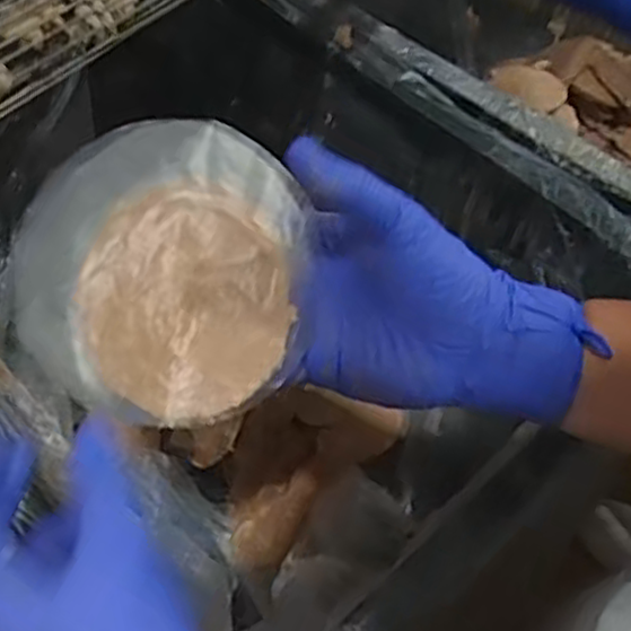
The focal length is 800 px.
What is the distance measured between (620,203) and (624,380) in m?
0.20

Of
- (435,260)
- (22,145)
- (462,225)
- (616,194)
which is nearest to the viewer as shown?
(435,260)

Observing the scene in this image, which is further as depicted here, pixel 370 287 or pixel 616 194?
pixel 616 194

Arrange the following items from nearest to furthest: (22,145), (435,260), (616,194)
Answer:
1. (435,260)
2. (616,194)
3. (22,145)

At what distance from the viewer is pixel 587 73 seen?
76.7 centimetres

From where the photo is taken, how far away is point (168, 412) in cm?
31.0

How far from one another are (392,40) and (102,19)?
266mm

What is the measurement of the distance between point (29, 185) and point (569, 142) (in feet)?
1.53

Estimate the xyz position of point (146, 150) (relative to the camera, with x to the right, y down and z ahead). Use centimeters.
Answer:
(-7.1, -6.9, 32.6)

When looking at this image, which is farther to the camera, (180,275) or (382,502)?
(382,502)

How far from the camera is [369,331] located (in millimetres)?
325

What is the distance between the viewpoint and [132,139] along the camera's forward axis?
32.7cm

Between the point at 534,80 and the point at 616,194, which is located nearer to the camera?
the point at 616,194

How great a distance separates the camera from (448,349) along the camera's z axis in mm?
317

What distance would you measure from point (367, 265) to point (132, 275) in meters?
0.09

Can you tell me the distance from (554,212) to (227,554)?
345 millimetres

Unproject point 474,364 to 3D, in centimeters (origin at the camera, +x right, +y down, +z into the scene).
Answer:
(6.1, 1.8, 31.7)

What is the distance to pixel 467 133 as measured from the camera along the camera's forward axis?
0.51 metres

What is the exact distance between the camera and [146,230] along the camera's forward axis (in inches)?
12.42

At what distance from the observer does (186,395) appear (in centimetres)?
31.1

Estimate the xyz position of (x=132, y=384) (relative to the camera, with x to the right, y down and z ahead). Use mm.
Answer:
(-71, 27, 309)

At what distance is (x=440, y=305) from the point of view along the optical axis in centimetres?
31.0

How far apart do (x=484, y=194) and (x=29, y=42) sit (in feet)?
1.01
